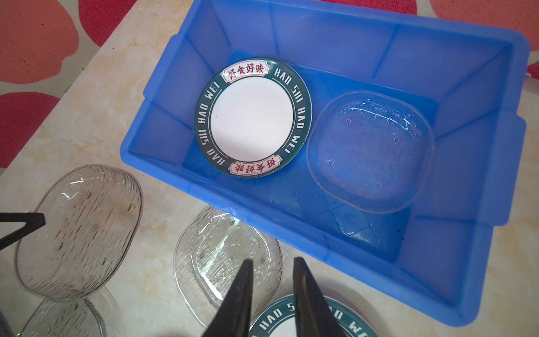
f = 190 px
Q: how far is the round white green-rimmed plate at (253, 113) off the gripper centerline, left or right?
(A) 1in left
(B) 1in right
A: (A)
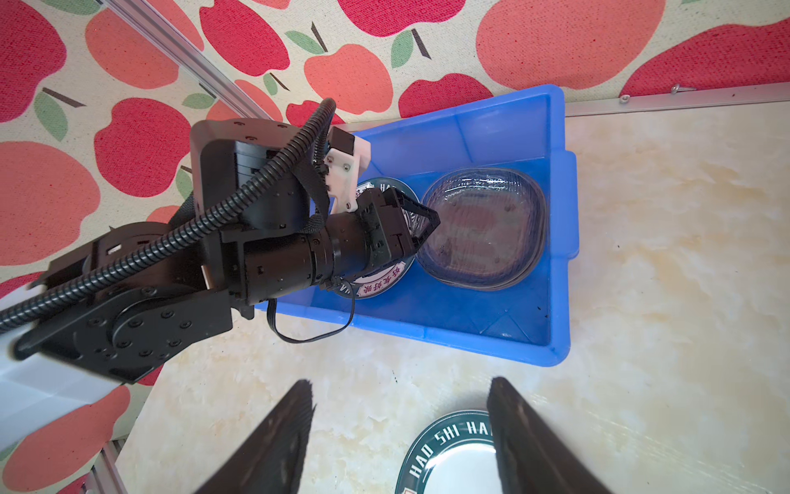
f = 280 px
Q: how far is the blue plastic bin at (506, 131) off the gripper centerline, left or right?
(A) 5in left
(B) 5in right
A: (B)
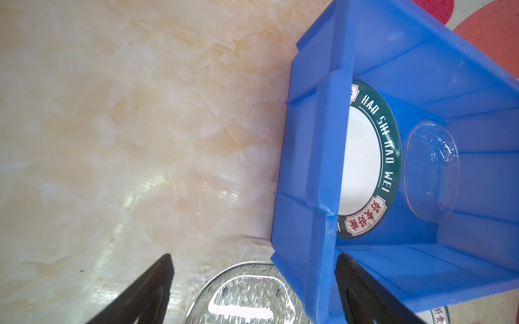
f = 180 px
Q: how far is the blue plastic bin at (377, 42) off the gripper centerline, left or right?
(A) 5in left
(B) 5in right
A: (B)
